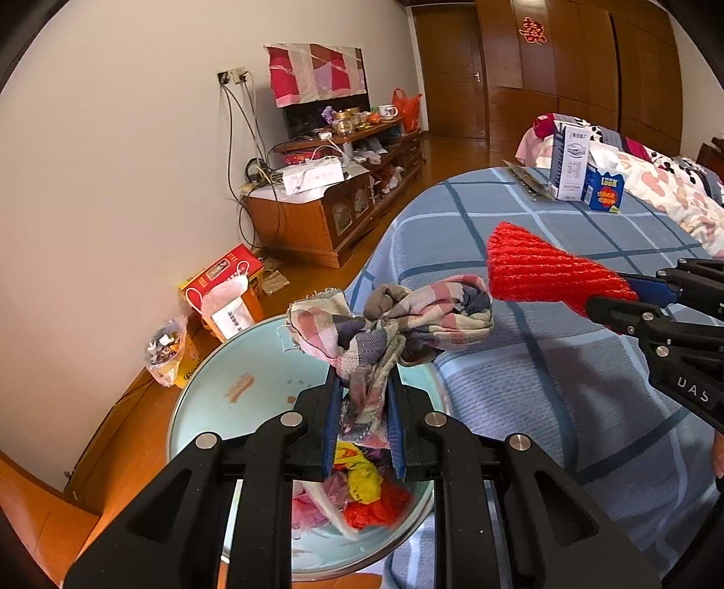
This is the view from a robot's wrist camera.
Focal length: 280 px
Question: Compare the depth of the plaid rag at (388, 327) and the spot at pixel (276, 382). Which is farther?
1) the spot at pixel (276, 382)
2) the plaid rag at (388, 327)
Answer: 1

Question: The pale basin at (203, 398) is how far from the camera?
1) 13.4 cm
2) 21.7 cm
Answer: 2

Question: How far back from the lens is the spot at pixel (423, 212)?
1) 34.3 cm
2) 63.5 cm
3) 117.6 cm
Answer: 1

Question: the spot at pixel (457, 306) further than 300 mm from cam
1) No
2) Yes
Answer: 1

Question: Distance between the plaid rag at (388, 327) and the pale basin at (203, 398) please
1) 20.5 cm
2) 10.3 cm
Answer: 1

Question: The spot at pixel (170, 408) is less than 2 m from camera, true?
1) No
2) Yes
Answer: 2

